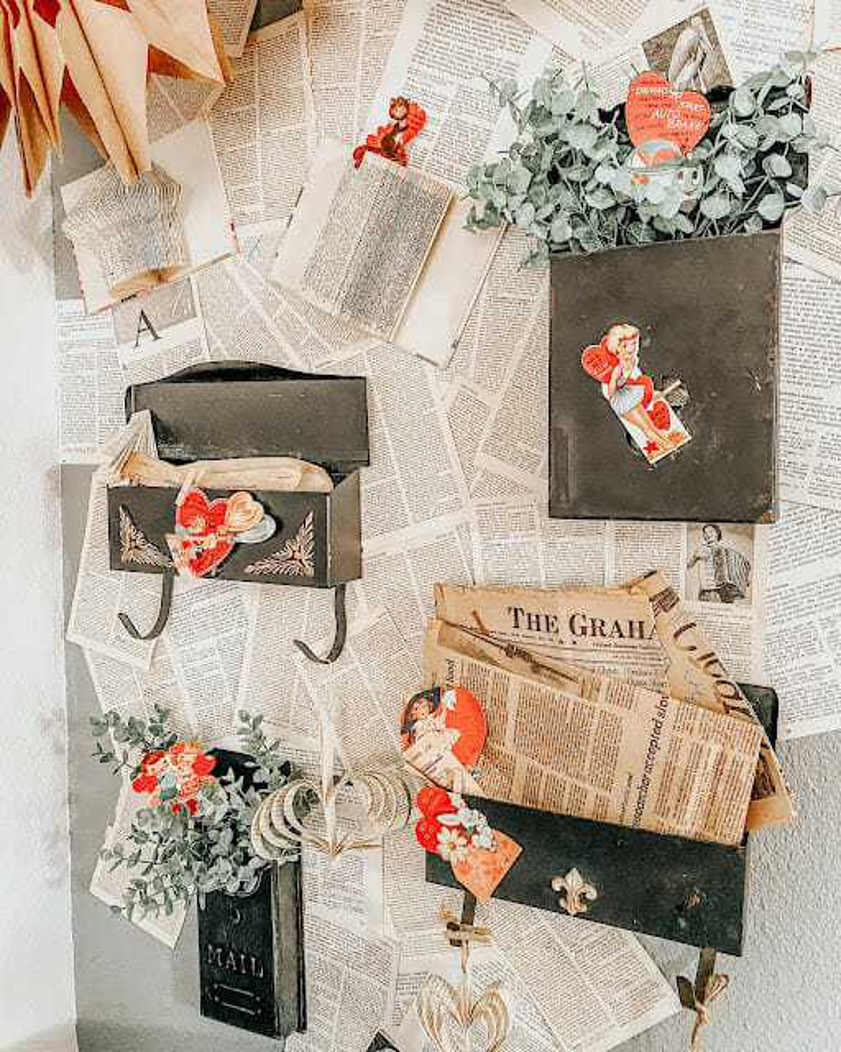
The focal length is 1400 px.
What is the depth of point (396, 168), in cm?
167.0
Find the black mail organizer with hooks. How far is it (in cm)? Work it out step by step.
Position in the image: (626, 868)
Edges: (426, 862), (744, 875)
Span in pixels = √((744 - 426)² + (875 - 862)²) = 318 px
Real span ≈ 35.6 cm
Depth = focal length · real span / span in pixels = 1400 · 35.6 / 318 = 156.7 cm
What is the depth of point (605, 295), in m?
1.510
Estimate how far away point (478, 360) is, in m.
1.673
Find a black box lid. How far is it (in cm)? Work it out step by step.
Position in the image: (257, 415)
Edges: (127, 405), (367, 423)
Span in pixels = √((367 - 127)² + (423 - 405)²) = 241 px
Real span ≈ 30.4 cm
Depth = focal length · real span / span in pixels = 1400 · 30.4 / 241 = 176.6 cm
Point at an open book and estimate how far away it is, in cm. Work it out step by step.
Position in the image: (383, 252)
Edges: (306, 184), (462, 319)
Span in pixels = √((462 - 306)² + (319 - 184)²) = 206 px
Real span ≈ 24.8 cm
Depth = focal length · real span / span in pixels = 1400 · 24.8 / 206 = 168.5 cm
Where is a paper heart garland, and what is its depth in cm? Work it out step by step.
Position in the image: (335, 834)
Edges: (252, 830), (411, 801)
Span in pixels = √((411 - 252)² + (830 - 801)²) = 162 px
Real span ≈ 20.0 cm
Depth = focal length · real span / span in pixels = 1400 · 20.0 / 162 = 172.8 cm
